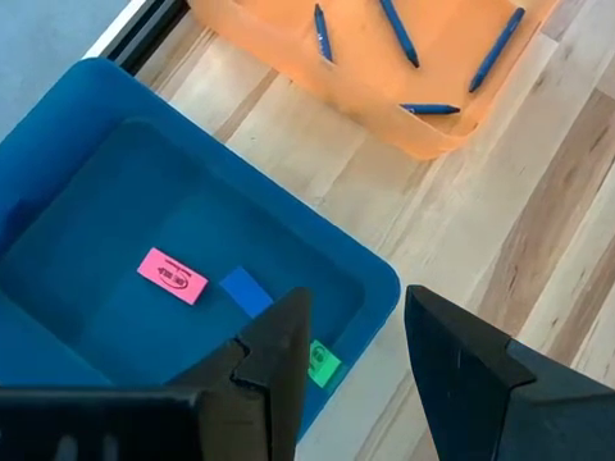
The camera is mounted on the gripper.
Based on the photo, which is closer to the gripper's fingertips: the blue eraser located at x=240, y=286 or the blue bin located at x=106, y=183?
blue eraser
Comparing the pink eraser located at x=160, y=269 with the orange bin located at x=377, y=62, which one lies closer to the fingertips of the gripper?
pink eraser
